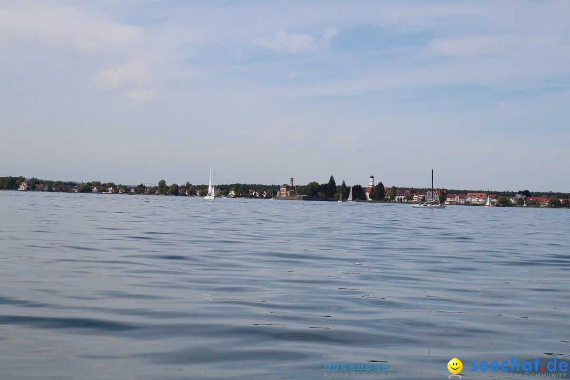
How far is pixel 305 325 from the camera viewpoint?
7652mm

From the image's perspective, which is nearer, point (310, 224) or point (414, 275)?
point (414, 275)

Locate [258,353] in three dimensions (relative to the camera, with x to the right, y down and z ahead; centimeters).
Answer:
(-32, 194, 625)

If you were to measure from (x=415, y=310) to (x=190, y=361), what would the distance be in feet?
14.8

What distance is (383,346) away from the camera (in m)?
6.68

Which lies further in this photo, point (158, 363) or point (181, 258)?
point (181, 258)

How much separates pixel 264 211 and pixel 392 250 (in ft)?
153

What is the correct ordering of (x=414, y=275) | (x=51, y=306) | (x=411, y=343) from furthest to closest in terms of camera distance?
(x=414, y=275) > (x=51, y=306) > (x=411, y=343)

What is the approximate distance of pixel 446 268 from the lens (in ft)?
49.1

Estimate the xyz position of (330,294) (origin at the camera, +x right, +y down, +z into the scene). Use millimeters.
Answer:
(899, 2053, 10352)

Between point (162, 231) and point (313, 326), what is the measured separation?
1892 centimetres

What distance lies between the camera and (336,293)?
1050 centimetres

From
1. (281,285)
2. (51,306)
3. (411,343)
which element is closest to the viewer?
(411,343)

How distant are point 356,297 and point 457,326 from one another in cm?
251

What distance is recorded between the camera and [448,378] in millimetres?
5469

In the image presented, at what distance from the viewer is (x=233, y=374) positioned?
543cm

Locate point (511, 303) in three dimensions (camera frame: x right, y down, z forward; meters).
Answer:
(4.27, 2.14, 9.91)

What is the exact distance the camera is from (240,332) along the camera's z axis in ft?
23.5

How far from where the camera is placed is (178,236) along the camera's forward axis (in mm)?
23219

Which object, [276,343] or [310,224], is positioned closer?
[276,343]

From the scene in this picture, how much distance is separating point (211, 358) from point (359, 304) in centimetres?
400

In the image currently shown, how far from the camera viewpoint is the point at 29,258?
541 inches

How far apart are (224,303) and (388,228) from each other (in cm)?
2656
